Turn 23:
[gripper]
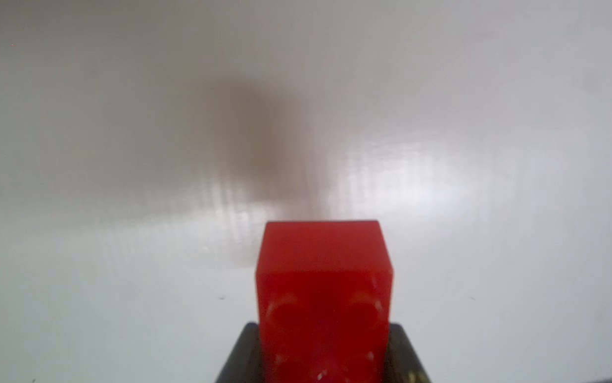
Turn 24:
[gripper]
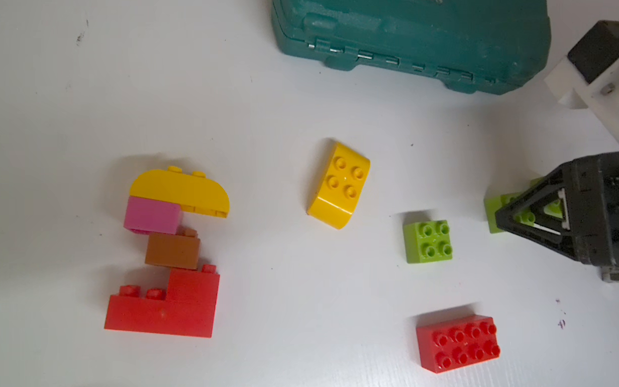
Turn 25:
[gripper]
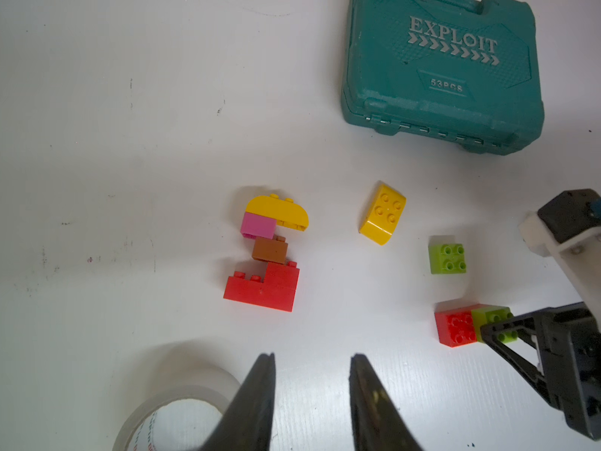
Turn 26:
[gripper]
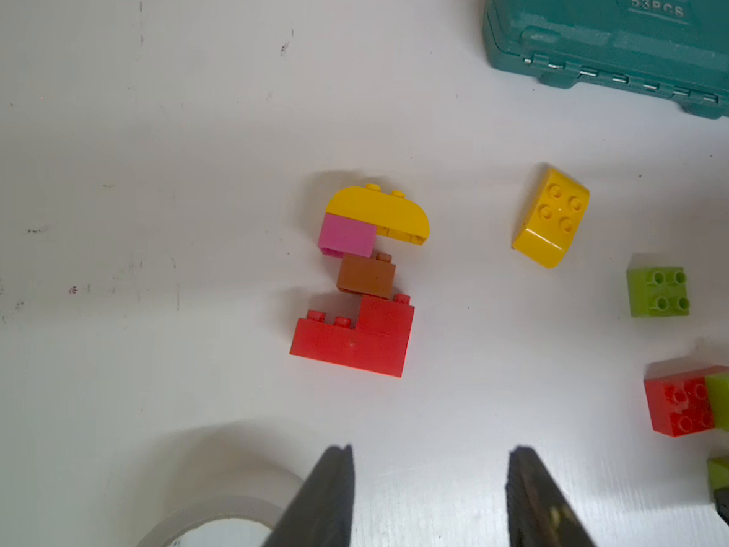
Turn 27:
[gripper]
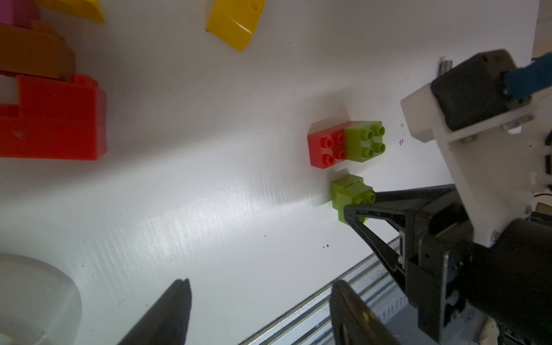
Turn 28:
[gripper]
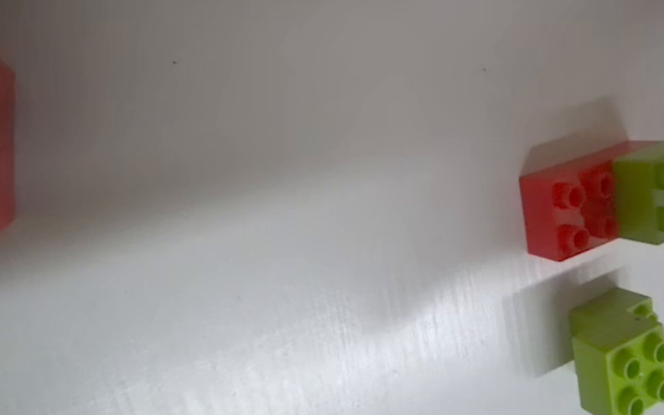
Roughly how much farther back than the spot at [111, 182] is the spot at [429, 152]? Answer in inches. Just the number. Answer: 1.2
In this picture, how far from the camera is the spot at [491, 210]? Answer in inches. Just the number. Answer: 8.5
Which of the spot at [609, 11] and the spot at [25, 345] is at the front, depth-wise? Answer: spot at [25, 345]
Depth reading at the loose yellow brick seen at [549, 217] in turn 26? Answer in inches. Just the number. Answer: 10.2
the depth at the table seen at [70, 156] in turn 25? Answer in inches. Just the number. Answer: 10.5
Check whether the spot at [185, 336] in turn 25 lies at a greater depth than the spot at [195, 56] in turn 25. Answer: Nope.
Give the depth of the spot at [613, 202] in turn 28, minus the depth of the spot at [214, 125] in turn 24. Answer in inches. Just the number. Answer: -2.1
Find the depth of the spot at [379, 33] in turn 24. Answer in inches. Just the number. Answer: 10.6
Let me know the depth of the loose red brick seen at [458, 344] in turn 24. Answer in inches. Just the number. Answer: 10.4
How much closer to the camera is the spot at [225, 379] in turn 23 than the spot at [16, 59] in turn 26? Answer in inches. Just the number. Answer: 8.4
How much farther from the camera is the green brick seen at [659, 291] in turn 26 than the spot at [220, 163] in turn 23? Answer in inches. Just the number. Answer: 4.9
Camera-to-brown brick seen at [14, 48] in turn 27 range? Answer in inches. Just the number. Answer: 3.7
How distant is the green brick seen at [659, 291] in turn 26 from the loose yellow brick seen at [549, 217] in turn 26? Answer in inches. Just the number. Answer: 3.6
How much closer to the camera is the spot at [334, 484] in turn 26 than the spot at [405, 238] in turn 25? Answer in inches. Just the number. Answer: 8.1
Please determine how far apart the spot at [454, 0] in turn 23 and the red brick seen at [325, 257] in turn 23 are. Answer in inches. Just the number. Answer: 3.9
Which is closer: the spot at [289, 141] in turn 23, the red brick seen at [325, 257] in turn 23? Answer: red brick seen at [325, 257] in turn 23
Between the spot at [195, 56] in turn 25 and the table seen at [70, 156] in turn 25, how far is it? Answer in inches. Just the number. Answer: 6.5
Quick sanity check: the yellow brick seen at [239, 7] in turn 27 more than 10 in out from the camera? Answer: Nope.
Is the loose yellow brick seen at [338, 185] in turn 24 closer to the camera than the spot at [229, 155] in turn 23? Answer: Nope.
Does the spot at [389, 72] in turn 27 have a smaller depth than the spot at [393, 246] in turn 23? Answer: Nope.
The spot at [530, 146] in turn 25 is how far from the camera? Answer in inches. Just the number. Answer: 13.3
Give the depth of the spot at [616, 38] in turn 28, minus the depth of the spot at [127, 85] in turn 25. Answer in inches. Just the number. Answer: -2.3
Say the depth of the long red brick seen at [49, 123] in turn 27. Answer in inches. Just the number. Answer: 4.1
